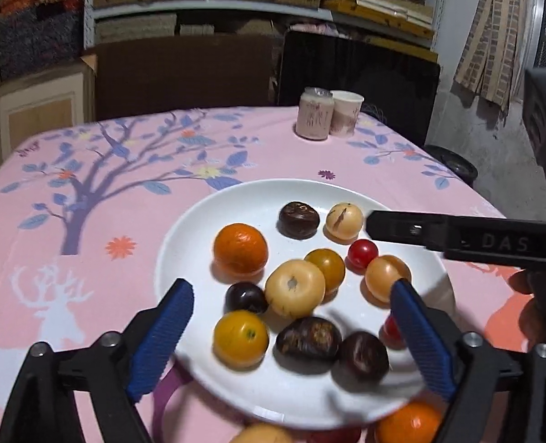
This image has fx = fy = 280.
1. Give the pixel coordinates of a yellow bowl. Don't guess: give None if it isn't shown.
None
2. I'd like to know which is nearer the camera: the spot at (x=342, y=151) or the spot at (x=263, y=111).
spot at (x=342, y=151)
3. Find an amber fruit and give the pixel. Don't guess: give None if it isn't shown.
(x=326, y=266)
4. Find the distance between the spot at (x=137, y=289) and the spot at (x=443, y=279). Report lengths in metres. Number only.
0.280
5. Between the spot at (x=512, y=256) and the pale speckled fruit located at (x=344, y=221), how much farther out is the latter? Report lengths in metres. Number only. Don't guess: give None if it isn't shown.
0.194
